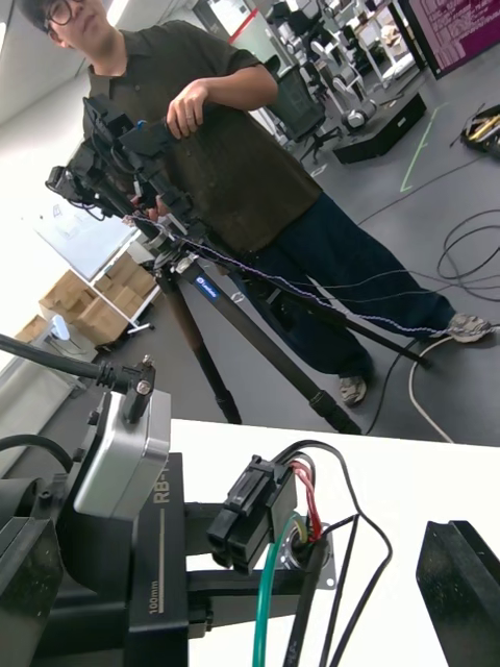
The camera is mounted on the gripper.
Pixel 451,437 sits 1.3 m from the camera.
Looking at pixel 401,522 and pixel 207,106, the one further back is pixel 207,106.
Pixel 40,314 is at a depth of 4.6 m.
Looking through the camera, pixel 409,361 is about 1.6 m away.
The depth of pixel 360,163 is 3.7 m.
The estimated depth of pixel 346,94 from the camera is 3.7 m.
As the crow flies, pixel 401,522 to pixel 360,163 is 3.8 m.
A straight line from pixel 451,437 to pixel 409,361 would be 0.4 m long.
